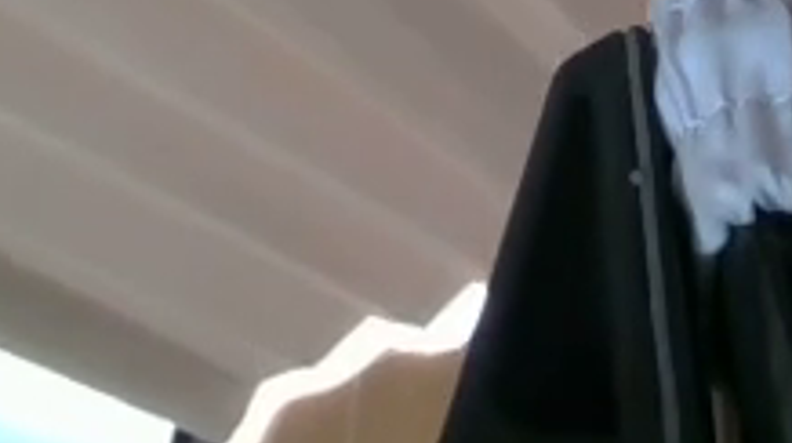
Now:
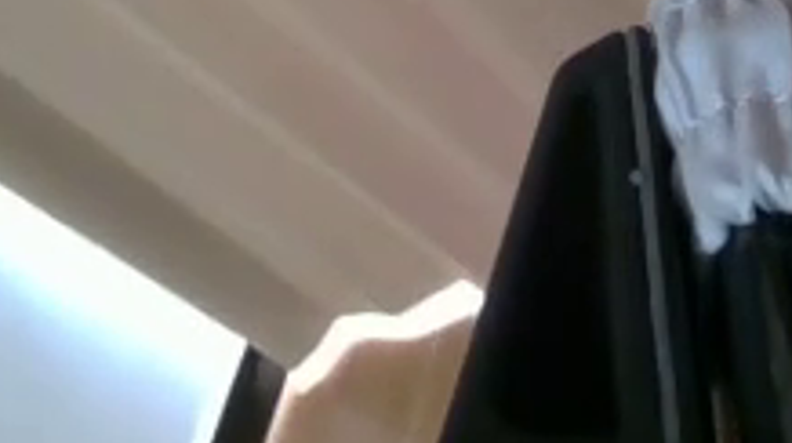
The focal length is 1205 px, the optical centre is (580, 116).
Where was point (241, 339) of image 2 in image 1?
[167, 422]
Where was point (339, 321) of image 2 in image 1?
[263, 385]
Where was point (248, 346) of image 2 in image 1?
[176, 429]
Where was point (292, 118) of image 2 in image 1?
[162, 177]
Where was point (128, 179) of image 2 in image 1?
[22, 279]
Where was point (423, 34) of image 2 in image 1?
[261, 64]
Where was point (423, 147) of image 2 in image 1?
[291, 180]
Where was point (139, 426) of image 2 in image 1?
out of view
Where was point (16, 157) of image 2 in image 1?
out of view
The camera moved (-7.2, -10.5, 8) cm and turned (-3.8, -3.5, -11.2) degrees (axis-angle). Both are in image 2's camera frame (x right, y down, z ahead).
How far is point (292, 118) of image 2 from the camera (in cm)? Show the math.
Same point in image 1: (162, 177)
Lens distortion: small
With the camera's turn undone = (162, 177) rotated by (3.8, 3.5, 11.2) degrees = (246, 23)
Parallax in y = 23 - 118 = -95 px
Pixels from centre = 23 - 116 = -93 px
Depth = (focal length × move down - pixels from centre × move ahead) / parallax = (1205 × (-10.5) - (-93) × 8) / (-95) = (-12652.5 - (-744)) / (-95) = -11908.5 / (-95) = 125.4 cm
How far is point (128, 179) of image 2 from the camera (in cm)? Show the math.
Same point in image 1: (22, 279)
Lens distortion: small
With the camera's turn undone = (22, 279) rotated by (3.8, 3.5, 11.2) degrees = (98, 95)
Parallax in y = 95 - 179 = -84 px
Pixels from centre = 95 - 116 = -21 px
Depth = (focal length × move down - pixels from centre × move ahead) / parallax = (1205 × (-10.5) - (-21) × 8) / (-84) = (-12652.5 - (-168)) / (-84) = -12484.5 / (-84) = 148.6 cm
